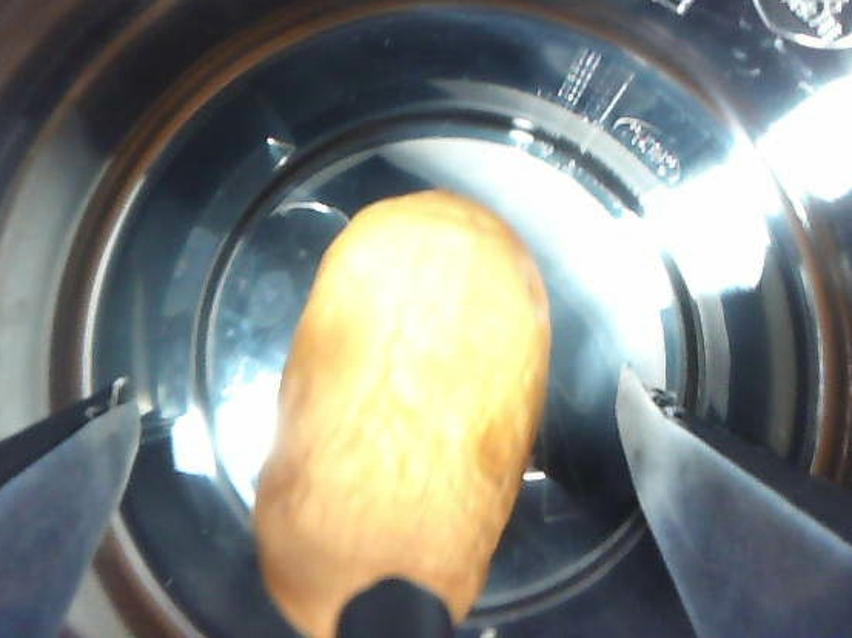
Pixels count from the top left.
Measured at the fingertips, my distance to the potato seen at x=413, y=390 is 1 in.
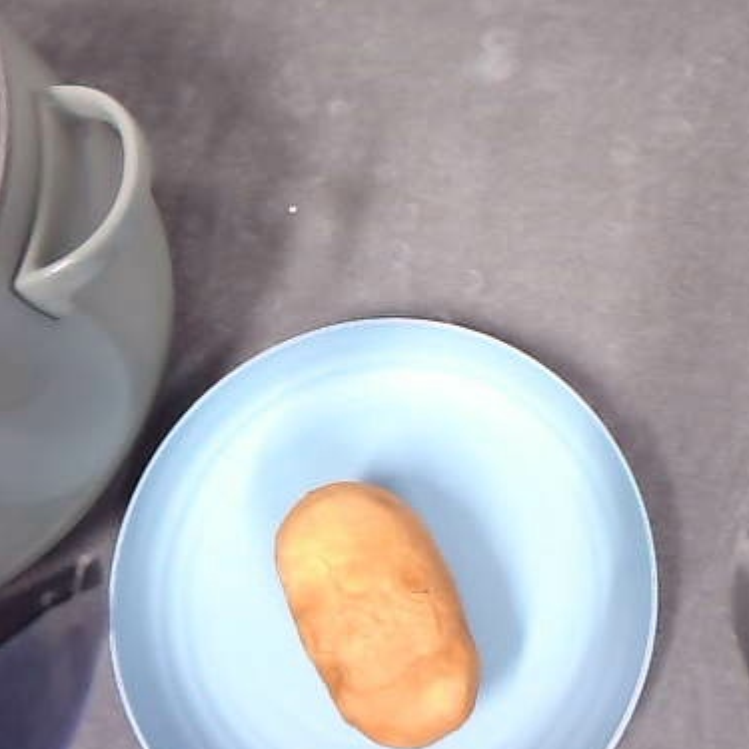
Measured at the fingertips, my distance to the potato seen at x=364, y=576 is 6 in.
